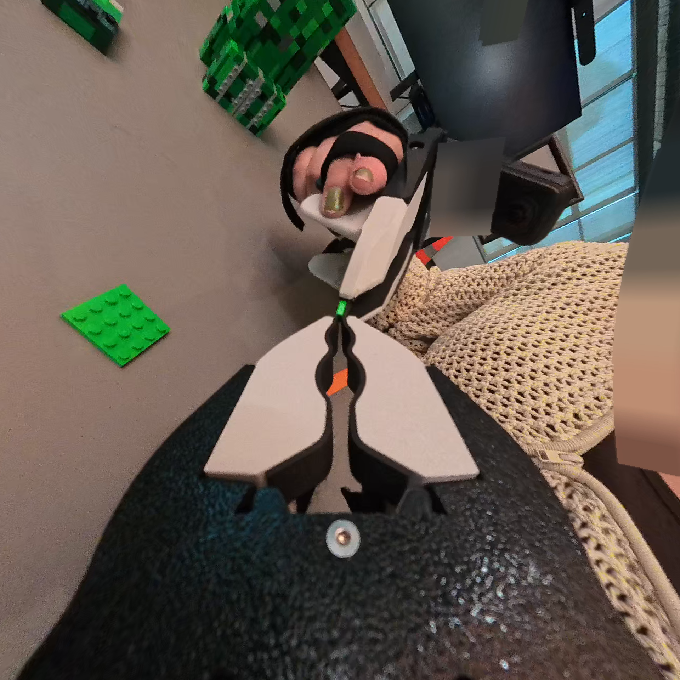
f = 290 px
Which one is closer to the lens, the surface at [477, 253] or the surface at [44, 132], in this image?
The surface at [44, 132].
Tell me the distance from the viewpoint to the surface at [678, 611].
5.4 in.
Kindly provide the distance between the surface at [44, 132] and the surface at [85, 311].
4.1 in.
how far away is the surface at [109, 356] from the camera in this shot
5.3 in.
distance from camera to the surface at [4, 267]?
4.6 in.
